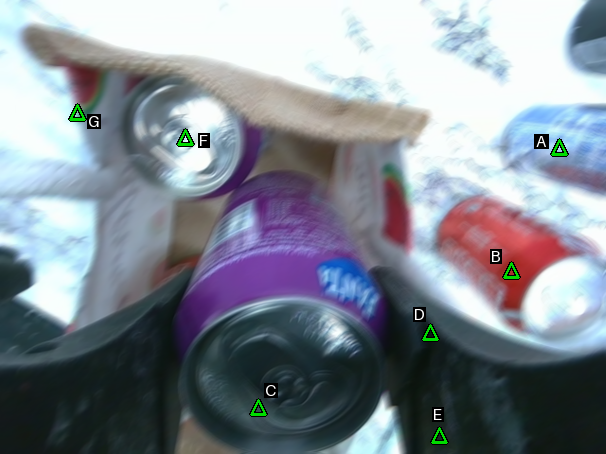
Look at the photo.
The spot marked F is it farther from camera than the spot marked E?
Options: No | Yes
Yes
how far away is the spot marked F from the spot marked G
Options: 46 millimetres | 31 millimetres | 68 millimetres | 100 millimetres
46 millimetres
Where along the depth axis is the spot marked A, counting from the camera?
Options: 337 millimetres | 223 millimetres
223 millimetres
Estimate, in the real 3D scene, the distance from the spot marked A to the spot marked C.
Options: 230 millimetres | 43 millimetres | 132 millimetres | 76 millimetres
230 millimetres
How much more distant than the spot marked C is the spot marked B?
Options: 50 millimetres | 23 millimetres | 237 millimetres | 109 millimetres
109 millimetres
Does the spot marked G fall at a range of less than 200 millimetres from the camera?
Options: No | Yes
Yes
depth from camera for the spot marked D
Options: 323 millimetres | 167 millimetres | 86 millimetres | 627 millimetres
86 millimetres
